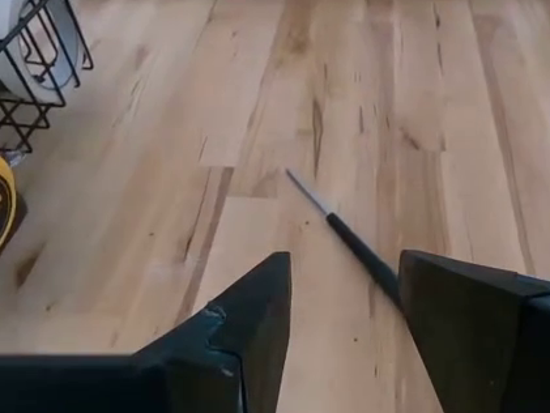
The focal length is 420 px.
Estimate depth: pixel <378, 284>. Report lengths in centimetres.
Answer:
28.3 centimeters
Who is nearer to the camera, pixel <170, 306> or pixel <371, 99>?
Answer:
Pixel <170, 306>
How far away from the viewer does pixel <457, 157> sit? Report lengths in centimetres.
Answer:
33.9 centimeters
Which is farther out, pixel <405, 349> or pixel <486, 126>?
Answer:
Pixel <486, 126>
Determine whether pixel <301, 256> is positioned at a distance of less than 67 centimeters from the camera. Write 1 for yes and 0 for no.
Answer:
1
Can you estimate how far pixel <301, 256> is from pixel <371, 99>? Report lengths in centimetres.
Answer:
17.9 centimeters
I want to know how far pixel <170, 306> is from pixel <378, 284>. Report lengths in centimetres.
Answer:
14.2 centimeters
